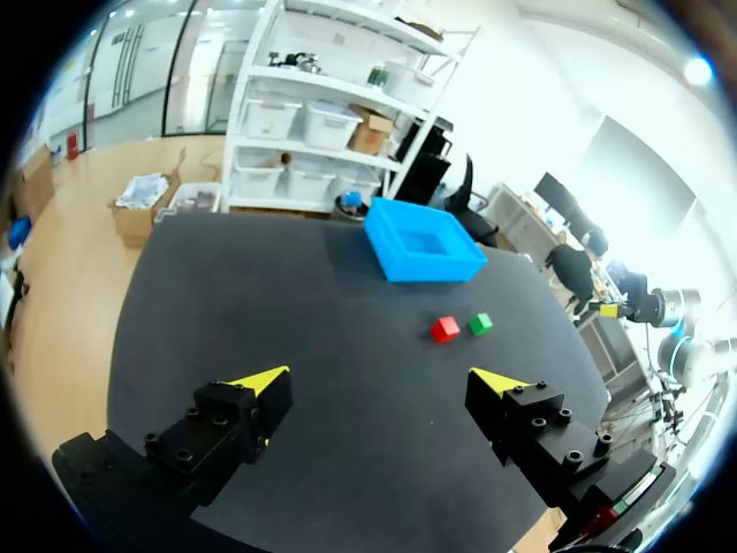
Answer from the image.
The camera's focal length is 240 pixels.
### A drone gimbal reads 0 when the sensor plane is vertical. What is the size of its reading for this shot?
41 deg

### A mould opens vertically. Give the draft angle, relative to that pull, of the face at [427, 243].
86 deg

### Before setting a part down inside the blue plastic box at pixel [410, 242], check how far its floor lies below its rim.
2.6 inches

